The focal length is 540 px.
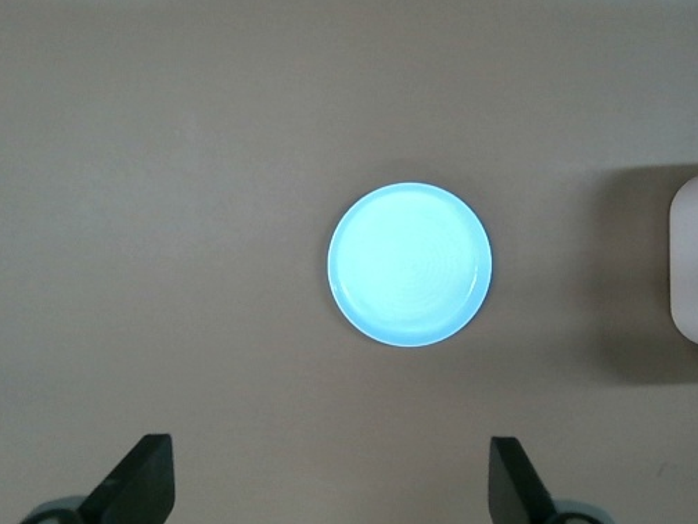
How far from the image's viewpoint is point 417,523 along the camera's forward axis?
0.64 metres

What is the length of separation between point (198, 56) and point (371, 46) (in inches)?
7.83

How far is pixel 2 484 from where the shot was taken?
0.65 metres

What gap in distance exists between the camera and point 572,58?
60.9 centimetres

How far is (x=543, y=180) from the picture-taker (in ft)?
2.02

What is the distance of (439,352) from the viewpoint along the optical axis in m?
0.63

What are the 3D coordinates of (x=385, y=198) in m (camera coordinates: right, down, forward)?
(0.042, -0.072, 0.612)

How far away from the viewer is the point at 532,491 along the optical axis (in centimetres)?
11.6

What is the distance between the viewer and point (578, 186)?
2.021 ft

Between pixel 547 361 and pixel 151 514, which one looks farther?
pixel 547 361

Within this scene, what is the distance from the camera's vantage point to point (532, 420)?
63.0 cm

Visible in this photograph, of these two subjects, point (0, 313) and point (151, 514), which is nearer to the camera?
point (151, 514)

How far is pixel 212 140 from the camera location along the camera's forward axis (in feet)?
2.04

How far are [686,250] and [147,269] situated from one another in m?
0.60

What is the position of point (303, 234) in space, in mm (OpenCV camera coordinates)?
(-52, -31, 626)

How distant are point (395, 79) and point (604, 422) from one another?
47.3 cm

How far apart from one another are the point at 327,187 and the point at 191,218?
0.16 metres

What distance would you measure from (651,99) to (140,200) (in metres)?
0.60

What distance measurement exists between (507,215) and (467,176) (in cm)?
6.5

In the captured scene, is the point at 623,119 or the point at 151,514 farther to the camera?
the point at 623,119

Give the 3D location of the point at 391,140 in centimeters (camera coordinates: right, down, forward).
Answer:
(4.9, -14.0, 61.9)
